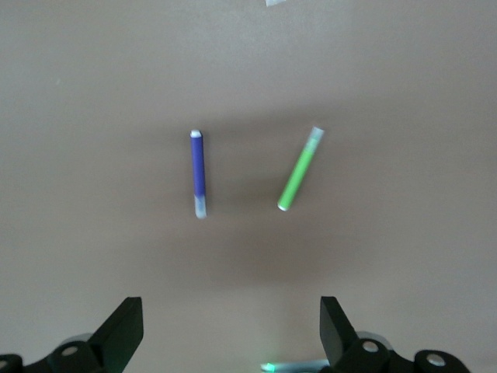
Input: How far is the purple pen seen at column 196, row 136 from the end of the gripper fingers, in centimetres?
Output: about 29.8cm
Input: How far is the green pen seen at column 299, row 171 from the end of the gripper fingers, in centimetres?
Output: about 29.5cm
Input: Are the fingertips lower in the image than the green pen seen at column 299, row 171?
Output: yes
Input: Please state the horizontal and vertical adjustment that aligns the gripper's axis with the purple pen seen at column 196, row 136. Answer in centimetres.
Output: 6.7cm to the left, then 11.4cm up
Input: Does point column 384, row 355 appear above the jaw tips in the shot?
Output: no
